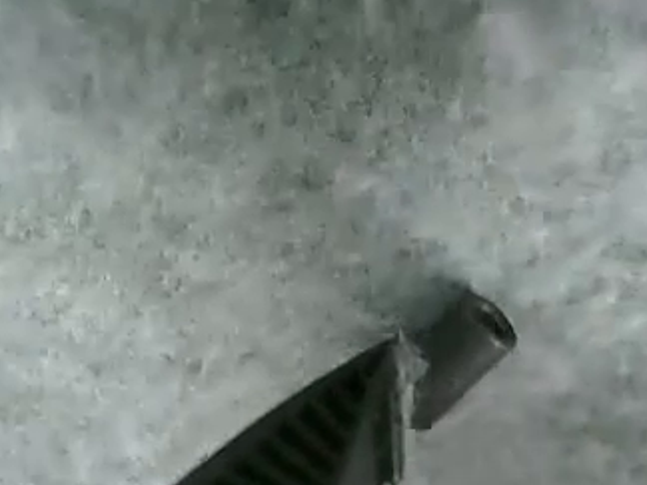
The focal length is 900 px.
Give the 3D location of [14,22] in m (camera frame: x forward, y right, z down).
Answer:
(0.212, -0.068, -0.049)

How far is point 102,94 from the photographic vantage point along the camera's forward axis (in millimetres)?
216

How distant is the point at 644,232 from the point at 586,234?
0.045 ft

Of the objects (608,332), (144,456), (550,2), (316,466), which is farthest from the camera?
(144,456)

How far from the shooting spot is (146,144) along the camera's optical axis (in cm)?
22.0

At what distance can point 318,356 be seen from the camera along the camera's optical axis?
237 mm

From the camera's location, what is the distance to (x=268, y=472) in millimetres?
107

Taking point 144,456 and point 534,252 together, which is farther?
point 144,456

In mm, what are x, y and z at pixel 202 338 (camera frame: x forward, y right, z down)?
(241, -31, 25)

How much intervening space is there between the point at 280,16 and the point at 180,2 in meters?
0.022

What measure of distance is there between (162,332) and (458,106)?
0.098 metres

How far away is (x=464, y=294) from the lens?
0.730 feet

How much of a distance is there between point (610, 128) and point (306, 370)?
0.328ft

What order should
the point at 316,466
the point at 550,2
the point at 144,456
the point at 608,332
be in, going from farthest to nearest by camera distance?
the point at 144,456
the point at 608,332
the point at 550,2
the point at 316,466

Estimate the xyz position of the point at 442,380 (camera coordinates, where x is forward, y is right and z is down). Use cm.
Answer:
(21.7, 2.9, 3.4)

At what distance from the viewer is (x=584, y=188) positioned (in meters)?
0.207

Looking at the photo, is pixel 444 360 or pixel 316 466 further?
pixel 444 360

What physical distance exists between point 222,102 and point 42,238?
0.060 m

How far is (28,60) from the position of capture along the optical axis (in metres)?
0.215

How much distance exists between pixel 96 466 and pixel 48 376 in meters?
0.030

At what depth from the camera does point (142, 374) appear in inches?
9.75

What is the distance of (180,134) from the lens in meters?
0.217

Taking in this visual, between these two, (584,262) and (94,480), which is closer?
(584,262)
